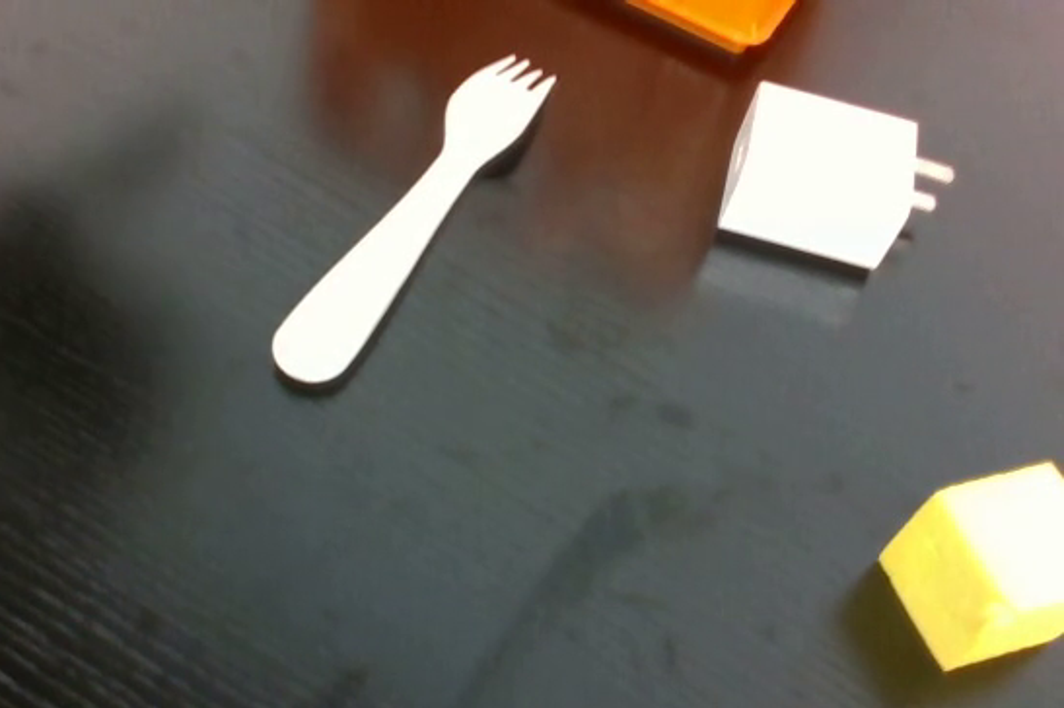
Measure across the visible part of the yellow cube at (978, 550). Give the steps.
True size ~ 4.9 cm
Endpoints: (959, 482), (1009, 654)
Size in the image = sqrt((1009 - 959)**2 + (654 - 482)**2) = 179 px
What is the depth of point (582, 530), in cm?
32.2
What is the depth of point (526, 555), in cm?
31.5
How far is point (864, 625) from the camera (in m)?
0.32
